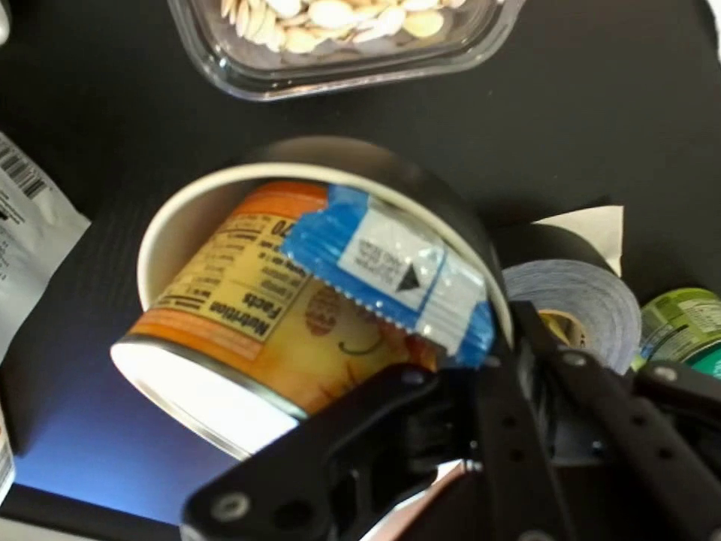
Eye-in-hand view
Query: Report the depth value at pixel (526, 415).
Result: That's 0.097 meters.
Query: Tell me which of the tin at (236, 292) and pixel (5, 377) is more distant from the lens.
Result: That's pixel (5, 377).
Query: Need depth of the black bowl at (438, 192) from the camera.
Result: It's roughly 0.148 meters from the lens.
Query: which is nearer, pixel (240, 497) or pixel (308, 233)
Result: The closer one is pixel (240, 497).
